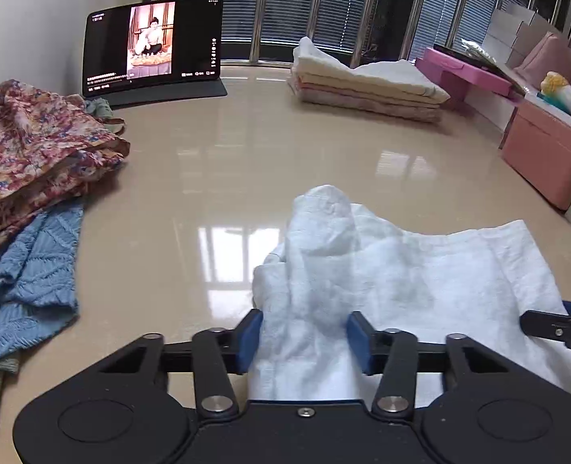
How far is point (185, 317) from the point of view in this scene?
16.4 cm

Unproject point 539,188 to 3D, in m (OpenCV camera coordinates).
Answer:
(0.416, -0.078, 0.358)

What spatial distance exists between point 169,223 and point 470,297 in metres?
0.23

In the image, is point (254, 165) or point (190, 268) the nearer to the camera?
point (190, 268)

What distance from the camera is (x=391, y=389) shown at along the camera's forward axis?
0.198ft

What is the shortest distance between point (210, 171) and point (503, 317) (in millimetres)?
275

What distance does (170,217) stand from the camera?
8.94 inches

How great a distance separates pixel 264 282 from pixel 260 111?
331mm

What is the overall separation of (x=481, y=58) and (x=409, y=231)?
66.9 cm

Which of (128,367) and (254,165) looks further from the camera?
(254,165)

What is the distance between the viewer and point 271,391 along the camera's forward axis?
111 millimetres

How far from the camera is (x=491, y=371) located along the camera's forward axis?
0.07m

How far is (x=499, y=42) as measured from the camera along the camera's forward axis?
0.51 m

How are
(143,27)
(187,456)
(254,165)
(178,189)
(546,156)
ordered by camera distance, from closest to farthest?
(187,456)
(178,189)
(254,165)
(546,156)
(143,27)

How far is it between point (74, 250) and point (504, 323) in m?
0.30

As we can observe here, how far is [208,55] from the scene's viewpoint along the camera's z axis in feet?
1.67

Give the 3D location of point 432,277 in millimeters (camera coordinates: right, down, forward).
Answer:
(100, 31, 187)

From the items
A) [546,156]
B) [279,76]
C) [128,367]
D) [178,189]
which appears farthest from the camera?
[279,76]

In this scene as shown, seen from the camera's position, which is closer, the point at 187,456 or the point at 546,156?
the point at 187,456

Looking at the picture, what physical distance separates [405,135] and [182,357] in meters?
0.44

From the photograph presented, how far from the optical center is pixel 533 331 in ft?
0.45

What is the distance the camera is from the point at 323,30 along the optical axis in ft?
2.18

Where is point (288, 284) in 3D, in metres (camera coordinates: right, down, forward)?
(0.001, 0.026, 0.147)
